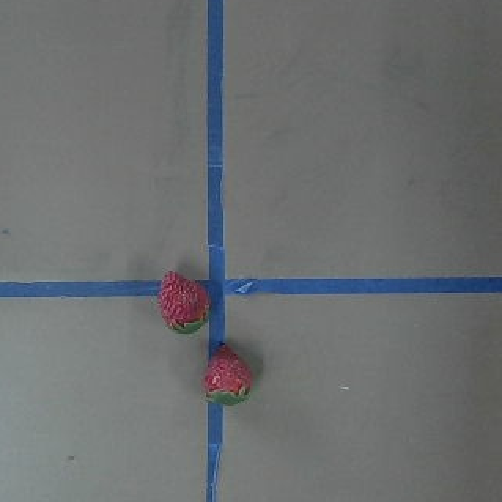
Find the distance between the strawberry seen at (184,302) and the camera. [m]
About 0.43 m.
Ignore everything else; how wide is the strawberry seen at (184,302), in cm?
About 3 cm.
